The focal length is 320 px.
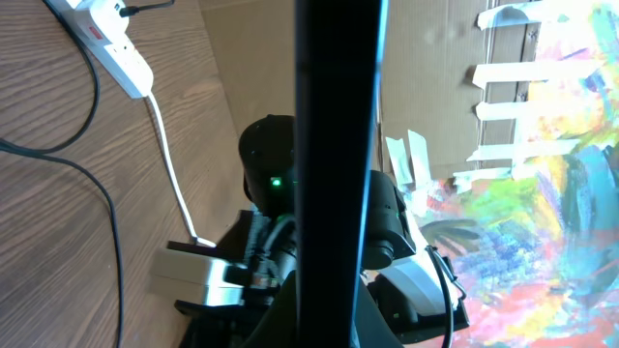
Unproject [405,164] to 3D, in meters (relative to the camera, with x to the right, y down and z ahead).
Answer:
(0.308, -0.032, 1.016)

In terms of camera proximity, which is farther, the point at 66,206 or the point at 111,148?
the point at 111,148

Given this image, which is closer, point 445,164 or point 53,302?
point 53,302

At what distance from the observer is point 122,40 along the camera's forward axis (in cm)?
45.8

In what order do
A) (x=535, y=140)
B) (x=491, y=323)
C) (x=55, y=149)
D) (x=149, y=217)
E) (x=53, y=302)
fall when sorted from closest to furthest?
(x=53, y=302) < (x=55, y=149) < (x=149, y=217) < (x=535, y=140) < (x=491, y=323)

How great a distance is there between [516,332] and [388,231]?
156.5 cm

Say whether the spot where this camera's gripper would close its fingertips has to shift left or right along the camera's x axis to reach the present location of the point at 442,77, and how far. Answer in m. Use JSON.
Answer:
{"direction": "right", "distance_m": 0.373}

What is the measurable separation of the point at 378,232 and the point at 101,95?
1.413 feet

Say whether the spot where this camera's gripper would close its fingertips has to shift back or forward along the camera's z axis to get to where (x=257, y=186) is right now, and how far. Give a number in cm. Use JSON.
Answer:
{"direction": "forward", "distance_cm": 13.4}

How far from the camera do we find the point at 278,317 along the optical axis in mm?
66

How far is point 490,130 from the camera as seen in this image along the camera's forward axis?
948 millimetres

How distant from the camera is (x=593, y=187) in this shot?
102.4 cm

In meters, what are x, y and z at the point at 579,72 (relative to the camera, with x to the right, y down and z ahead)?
(0.744, -0.281, 0.858)

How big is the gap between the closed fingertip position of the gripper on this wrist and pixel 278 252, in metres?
0.151

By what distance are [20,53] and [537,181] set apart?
127.4 centimetres

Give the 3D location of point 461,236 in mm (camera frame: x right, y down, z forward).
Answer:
(556, 227, 1149)

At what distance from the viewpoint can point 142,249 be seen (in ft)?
1.618

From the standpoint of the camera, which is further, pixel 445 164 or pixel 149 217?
pixel 445 164

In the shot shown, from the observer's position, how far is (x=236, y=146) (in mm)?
974

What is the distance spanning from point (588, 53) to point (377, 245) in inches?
38.46

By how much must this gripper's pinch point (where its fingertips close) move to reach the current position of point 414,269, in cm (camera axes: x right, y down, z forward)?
(11.0, 6.6, 23.5)

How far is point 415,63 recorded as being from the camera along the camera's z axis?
86.7 cm

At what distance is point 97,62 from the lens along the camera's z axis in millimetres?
441

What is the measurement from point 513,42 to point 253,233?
918 mm

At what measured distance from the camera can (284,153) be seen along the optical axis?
0.728 ft

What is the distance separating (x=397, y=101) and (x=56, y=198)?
0.819 m

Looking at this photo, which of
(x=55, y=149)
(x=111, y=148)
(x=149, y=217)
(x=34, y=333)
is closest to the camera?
(x=34, y=333)
